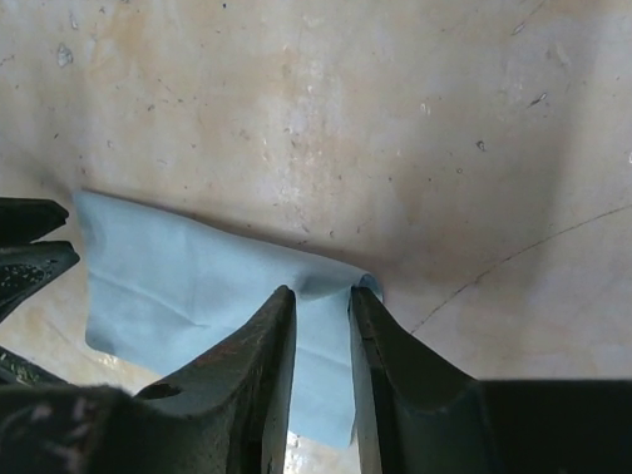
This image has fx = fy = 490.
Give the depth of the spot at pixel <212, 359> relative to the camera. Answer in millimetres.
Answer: 91
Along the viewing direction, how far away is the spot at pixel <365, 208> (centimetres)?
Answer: 14.9
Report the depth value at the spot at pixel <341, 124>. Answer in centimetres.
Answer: 14.5
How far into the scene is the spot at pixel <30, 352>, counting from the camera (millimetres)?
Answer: 273
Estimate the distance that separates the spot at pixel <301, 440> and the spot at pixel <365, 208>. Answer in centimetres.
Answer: 9.9
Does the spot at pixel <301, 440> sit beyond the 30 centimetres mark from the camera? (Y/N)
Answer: N.
